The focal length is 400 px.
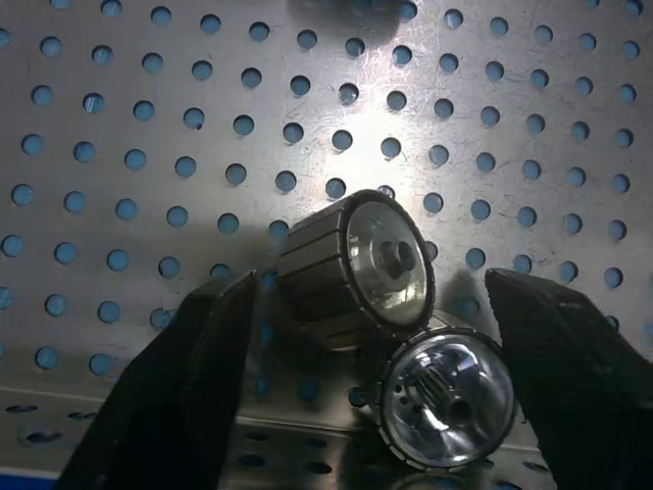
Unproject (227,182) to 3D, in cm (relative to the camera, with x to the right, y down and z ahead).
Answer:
(-2.8, -1.8, 11.3)

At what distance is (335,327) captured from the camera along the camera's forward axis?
9.0 centimetres

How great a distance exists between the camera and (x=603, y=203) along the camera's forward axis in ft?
0.41

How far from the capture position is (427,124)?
0.396 ft

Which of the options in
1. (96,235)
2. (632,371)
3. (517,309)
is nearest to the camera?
(632,371)

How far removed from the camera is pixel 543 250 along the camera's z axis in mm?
121

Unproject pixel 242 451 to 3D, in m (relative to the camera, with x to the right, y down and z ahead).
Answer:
(-0.021, 0.051, 0.099)

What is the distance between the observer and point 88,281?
109mm

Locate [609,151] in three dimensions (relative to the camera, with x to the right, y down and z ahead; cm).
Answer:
(8.9, -3.0, 12.5)

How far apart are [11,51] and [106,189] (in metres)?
0.05

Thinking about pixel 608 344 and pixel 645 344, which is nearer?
pixel 608 344

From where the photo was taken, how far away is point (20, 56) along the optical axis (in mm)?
110

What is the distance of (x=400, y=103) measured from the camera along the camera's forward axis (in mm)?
120

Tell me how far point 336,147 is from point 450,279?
0.05m

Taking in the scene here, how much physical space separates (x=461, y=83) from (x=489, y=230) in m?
0.05

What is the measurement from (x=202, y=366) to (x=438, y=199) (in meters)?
0.08

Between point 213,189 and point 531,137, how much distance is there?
0.319ft

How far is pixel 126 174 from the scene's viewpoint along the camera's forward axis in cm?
11.1

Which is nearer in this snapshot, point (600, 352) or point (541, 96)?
point (600, 352)

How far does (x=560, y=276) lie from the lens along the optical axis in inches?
4.78

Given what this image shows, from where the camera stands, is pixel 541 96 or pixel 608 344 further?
pixel 541 96

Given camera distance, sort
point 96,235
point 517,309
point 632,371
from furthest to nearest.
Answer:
point 96,235, point 517,309, point 632,371

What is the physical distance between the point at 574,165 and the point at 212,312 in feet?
0.38
